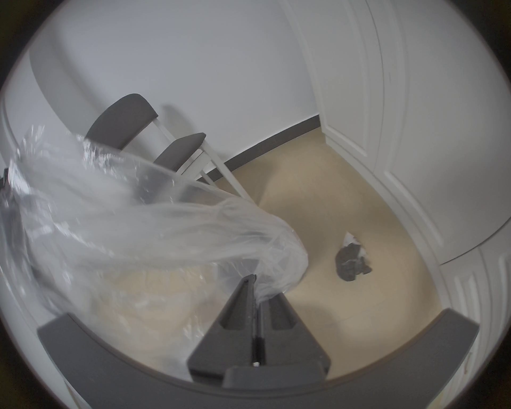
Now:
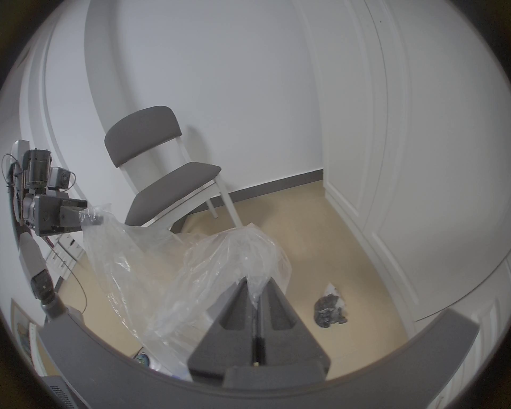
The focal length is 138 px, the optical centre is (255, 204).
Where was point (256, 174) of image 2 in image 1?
[247, 135]
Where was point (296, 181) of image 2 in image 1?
[292, 134]
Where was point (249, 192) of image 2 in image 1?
[245, 156]
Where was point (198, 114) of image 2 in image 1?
[170, 89]
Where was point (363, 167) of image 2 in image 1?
[362, 100]
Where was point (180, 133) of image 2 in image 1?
[155, 115]
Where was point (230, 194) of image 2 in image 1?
[225, 163]
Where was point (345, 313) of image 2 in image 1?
[368, 262]
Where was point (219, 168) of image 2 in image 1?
[203, 135]
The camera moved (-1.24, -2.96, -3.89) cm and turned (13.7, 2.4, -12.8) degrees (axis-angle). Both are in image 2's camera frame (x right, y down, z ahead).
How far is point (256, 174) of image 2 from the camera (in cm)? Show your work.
Match in image 1: (247, 135)
Lens distortion: too large to triangulate
Depth by eye: about 95.0 cm
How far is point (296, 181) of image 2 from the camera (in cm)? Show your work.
Match in image 1: (292, 134)
Lens distortion: too large to triangulate
Depth by eye: about 100.6 cm
